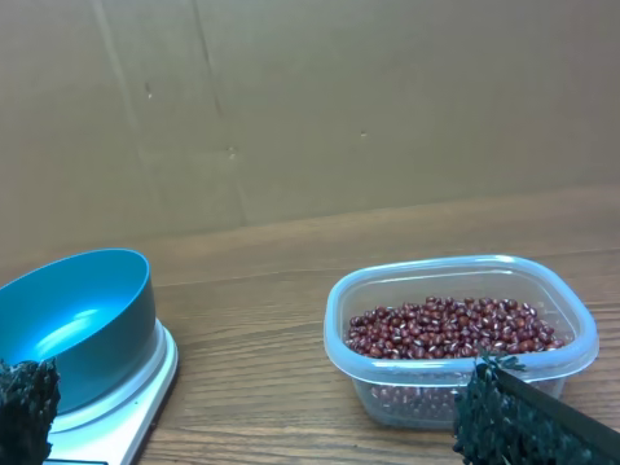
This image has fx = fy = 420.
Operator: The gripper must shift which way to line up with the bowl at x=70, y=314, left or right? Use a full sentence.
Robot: To center on the bowl at x=70, y=314, the arm must translate left.
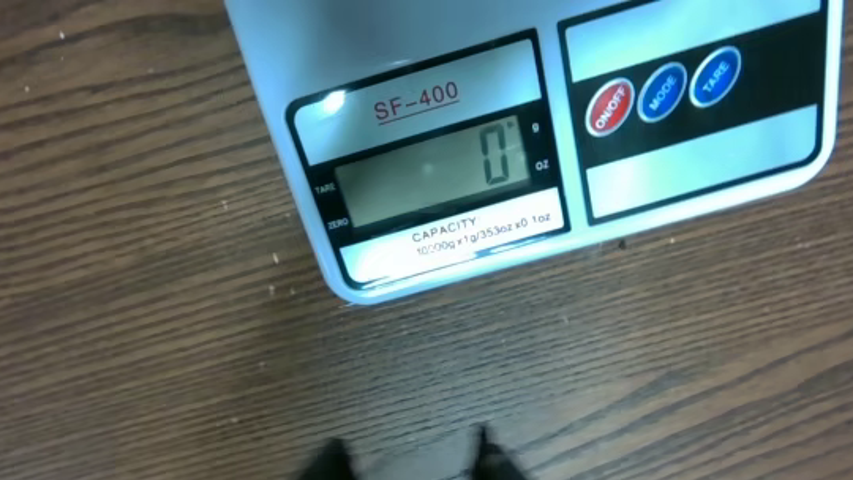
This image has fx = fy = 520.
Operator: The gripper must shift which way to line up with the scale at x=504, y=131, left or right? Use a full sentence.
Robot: To center on the scale at x=504, y=131, the arm must translate right.
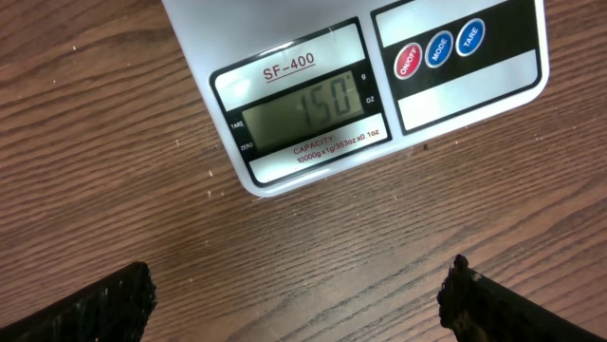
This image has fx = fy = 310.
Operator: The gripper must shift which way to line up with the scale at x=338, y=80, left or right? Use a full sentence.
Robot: To center on the scale at x=338, y=80, the arm must translate right.
